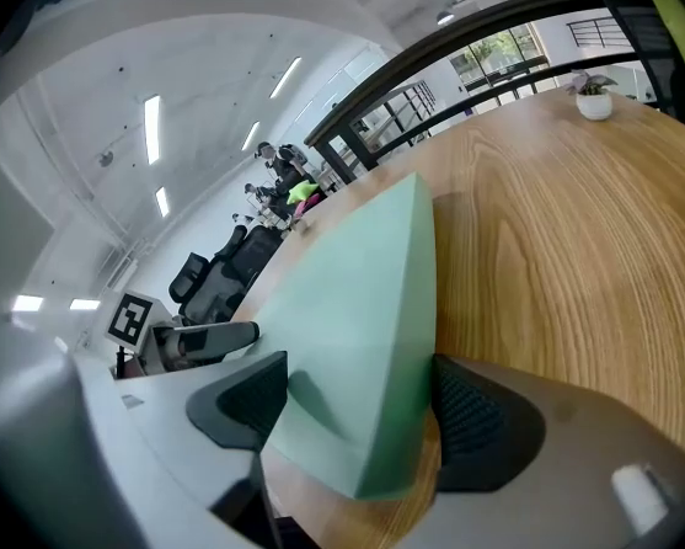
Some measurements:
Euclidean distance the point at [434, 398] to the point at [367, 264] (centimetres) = 8.8
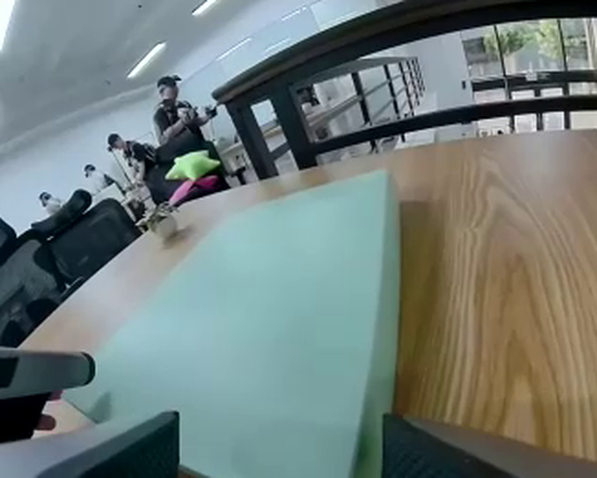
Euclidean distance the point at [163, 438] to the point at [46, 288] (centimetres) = 119.9
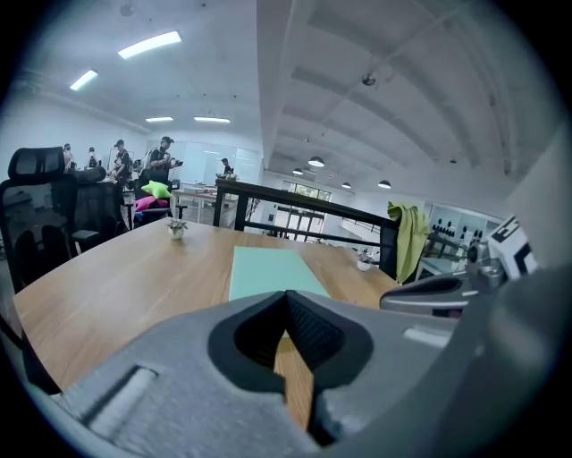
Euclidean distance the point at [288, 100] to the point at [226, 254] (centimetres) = 434.2
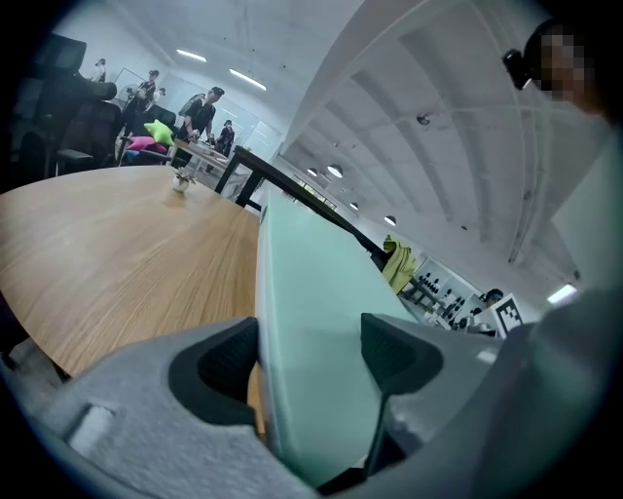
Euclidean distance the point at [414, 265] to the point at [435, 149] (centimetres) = 349.1
